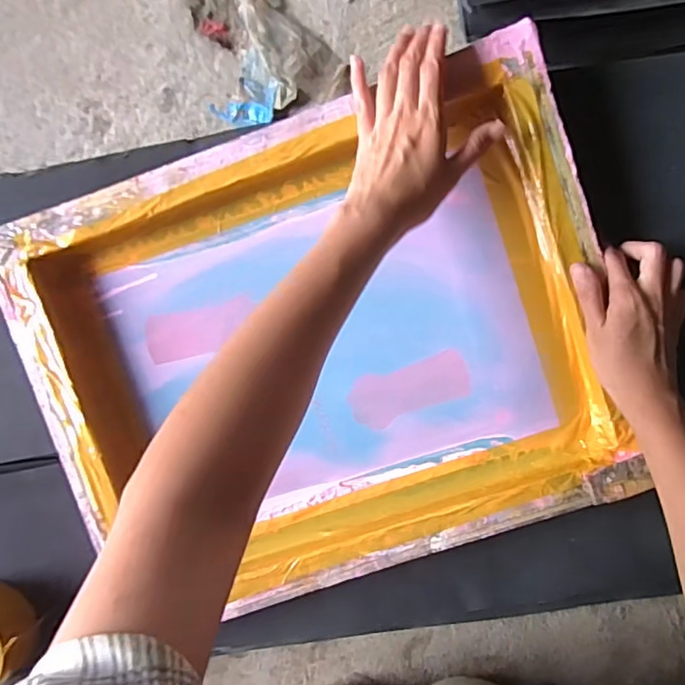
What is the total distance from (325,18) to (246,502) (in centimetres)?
45.4

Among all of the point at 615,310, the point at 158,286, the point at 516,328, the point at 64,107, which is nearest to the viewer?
the point at 615,310

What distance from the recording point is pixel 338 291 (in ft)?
1.050

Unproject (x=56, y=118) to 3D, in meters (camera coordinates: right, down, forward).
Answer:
(-0.267, -0.210, 0.565)

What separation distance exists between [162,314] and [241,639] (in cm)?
30.1

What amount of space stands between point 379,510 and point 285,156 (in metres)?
0.298

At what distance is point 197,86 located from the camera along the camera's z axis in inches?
21.32

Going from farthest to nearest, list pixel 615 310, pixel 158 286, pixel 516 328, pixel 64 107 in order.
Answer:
pixel 64 107 > pixel 158 286 > pixel 516 328 > pixel 615 310

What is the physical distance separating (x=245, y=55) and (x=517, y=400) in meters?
0.404

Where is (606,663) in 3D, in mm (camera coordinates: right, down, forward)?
(257, 312, 472)

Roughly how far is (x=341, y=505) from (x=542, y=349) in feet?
0.713

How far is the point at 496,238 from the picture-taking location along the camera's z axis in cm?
42.9

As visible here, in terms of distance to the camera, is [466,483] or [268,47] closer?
[466,483]

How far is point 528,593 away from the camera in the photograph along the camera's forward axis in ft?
1.465

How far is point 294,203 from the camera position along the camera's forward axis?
46.3 centimetres

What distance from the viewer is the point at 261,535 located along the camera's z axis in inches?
18.56

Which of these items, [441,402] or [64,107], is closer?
[441,402]

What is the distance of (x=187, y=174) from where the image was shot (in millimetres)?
443

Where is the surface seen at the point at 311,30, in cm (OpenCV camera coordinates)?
(-2.4, -28.5, 52.0)

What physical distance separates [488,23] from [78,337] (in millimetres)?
413

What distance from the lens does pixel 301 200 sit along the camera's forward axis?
1.513 feet

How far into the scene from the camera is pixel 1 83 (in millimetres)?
575

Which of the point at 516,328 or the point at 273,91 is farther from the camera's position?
the point at 273,91
